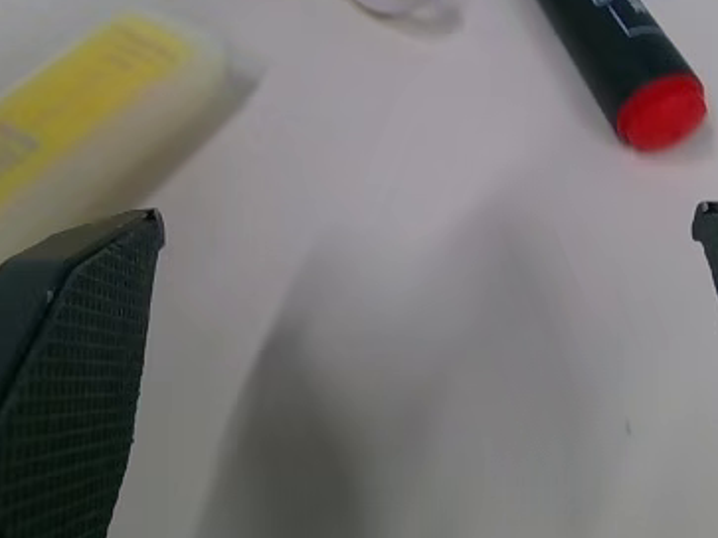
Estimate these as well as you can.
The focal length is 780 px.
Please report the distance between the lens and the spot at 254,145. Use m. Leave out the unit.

0.154

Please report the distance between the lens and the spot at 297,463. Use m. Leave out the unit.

0.124

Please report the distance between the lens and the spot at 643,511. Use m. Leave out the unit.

0.122

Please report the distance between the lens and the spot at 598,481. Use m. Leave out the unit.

0.125

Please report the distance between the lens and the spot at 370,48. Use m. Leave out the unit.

0.172

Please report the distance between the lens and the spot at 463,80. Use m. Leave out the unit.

0.170

